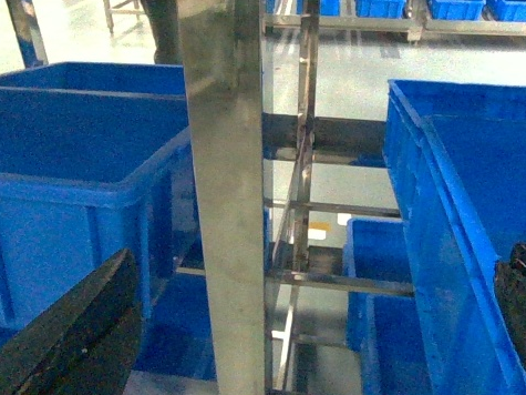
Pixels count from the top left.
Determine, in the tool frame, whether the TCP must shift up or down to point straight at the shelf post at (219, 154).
down

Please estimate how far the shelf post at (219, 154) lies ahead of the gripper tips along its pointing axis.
about 121 millimeters

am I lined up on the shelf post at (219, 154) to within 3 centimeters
no

